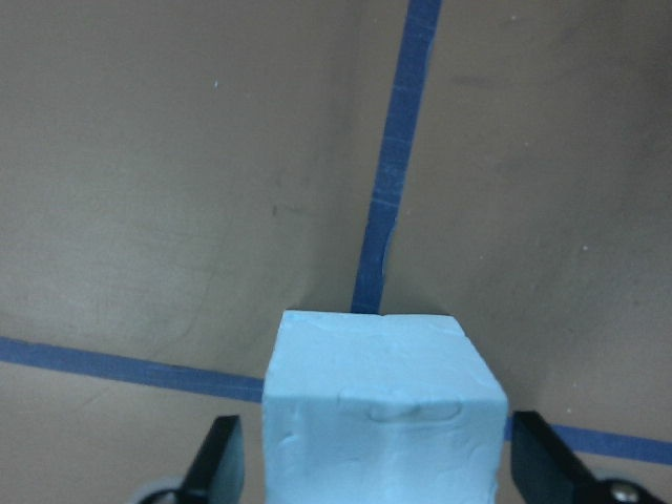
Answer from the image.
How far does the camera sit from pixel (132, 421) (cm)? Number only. 18.6
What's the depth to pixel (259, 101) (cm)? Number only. 15.9
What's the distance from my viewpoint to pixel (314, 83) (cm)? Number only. 15.8
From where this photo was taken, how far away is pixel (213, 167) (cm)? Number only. 16.4
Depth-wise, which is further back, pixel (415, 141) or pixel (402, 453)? pixel (415, 141)
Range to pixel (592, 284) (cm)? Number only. 17.3
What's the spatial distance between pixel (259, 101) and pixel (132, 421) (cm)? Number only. 12.8
